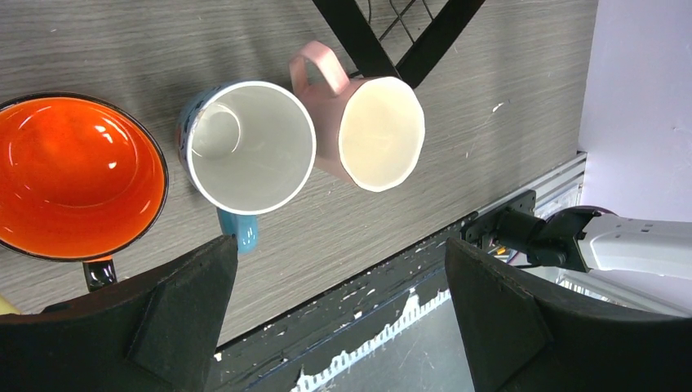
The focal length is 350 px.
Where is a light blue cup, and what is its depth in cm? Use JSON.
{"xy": [243, 130], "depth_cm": 30.1}
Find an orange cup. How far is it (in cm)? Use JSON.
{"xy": [85, 171], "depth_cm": 24.6}
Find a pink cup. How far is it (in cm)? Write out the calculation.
Location: (366, 110)
Edges: (295, 94), (420, 152)
Size in the image = √((420 - 295)² + (152 - 94)²) = 138 px
Physical size ≈ 11.2 cm
Distance = focal length · physical size / size in the image = 350 · 11.2 / 138 = 28.4 cm
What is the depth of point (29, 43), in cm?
21.9
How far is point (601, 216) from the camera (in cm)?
46.9
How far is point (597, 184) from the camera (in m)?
0.75
